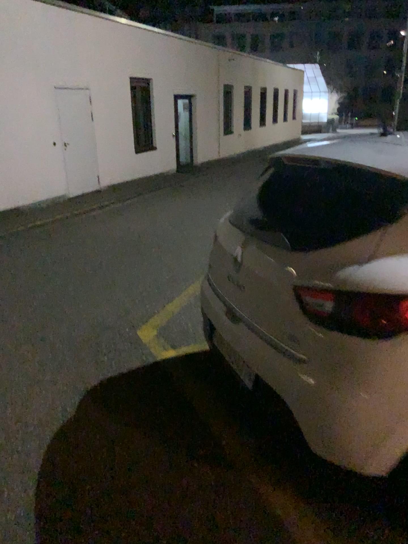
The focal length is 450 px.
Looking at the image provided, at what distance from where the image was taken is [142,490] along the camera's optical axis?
1.95 metres

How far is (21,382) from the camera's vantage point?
9.39 feet

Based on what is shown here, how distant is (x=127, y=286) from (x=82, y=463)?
2.49 m

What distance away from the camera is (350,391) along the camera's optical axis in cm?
141

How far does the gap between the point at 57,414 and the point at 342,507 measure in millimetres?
1547

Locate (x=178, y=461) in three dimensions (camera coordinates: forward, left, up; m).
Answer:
(2.12, 0.12, -0.91)

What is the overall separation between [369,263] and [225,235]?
0.89 metres

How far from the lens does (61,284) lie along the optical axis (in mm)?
4684

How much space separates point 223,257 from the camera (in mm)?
2271

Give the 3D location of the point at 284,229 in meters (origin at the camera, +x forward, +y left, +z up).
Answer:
(1.79, -0.32, 0.15)

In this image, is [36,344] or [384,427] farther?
[36,344]

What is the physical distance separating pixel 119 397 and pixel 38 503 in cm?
81

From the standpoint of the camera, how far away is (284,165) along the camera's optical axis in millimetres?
2242

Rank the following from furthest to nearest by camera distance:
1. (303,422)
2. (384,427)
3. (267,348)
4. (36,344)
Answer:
(36,344)
(267,348)
(303,422)
(384,427)

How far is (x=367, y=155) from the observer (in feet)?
6.11

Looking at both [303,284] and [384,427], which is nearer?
[384,427]

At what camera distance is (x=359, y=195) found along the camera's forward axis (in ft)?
5.39

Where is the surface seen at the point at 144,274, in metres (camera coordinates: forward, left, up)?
(4.86, 0.63, -0.09)

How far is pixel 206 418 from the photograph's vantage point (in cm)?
242

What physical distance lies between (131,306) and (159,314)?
14.1 inches

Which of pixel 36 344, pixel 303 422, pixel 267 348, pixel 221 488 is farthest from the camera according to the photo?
pixel 36 344

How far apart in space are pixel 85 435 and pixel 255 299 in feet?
3.94
